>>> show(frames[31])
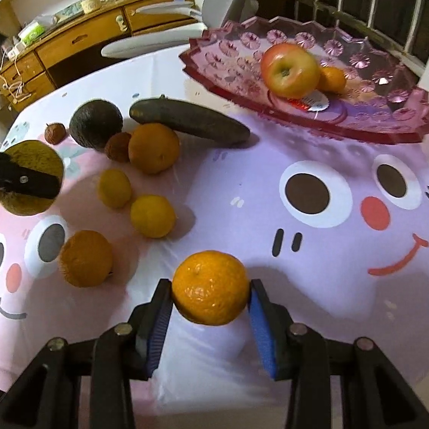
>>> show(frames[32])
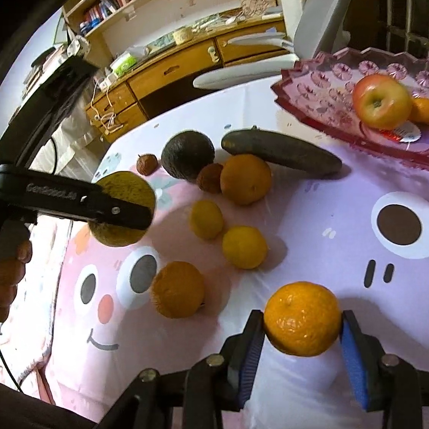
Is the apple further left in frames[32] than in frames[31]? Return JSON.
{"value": "no"}
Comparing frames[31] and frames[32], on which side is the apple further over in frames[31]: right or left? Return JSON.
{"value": "left"}
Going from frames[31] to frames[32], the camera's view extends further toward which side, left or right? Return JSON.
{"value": "left"}
